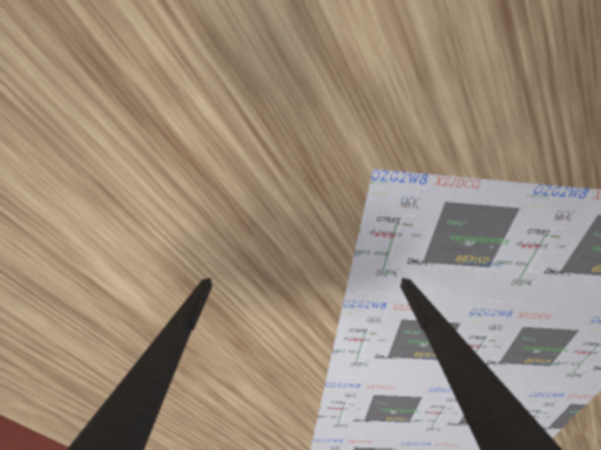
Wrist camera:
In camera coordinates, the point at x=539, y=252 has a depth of 0.145 m.
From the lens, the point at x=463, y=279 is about 0.153 m away.
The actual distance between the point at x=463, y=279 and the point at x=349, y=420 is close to 0.154 m.
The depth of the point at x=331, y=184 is 0.126 m.
